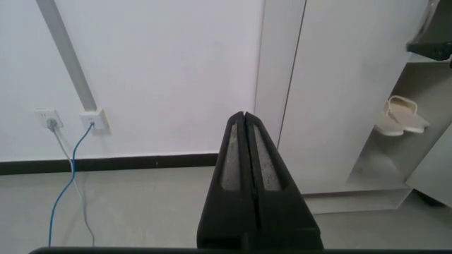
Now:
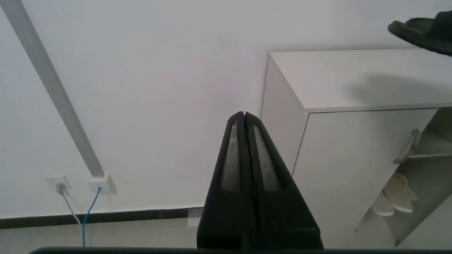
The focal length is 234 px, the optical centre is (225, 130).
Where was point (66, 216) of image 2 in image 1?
[59, 162]
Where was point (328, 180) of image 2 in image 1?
[332, 65]
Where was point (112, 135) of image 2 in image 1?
[105, 57]
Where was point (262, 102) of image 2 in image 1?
[261, 18]
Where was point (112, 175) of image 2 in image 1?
[106, 111]
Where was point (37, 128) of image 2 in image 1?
[26, 45]
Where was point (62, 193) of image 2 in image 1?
[53, 130]
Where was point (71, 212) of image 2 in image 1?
[65, 155]
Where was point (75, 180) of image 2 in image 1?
[67, 116]
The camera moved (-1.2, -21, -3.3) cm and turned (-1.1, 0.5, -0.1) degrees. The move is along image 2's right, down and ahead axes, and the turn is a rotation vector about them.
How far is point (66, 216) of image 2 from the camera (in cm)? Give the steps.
Same point in image 1: (59, 162)
Lens distortion: small
Corrected for the turn = (59, 162) rotated by (1.1, -0.5, 0.1) degrees = (56, 157)
Disparity in y = 157 - 216 = -59 px
Pixels from centre = 157 - 130 = 27 px
Depth = (focal length * move down - pixels from centre * move ahead) / disparity = (234 * (-21) - 27 * (-3.3)) / (-59) = (-4914 - (-89.1)) / (-59) = -4824.9 / (-59) = 81.8 cm
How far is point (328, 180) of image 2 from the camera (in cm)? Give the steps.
Same point in image 1: (332, 65)
Lens distortion: small
Corrected for the turn = (332, 65) rotated by (1.1, -0.5, 0.1) degrees = (330, 61)
Disparity in y = 61 - 180 = -119 px
Pixels from centre = 61 - 130 = -69 px
Depth = (focal length * move down - pixels from centre * move ahead) / disparity = (234 * (-21) - (-69) * (-3.3)) / (-119) = (-4914 - 227.7) / (-119) = -5141.7 / (-119) = 43.2 cm
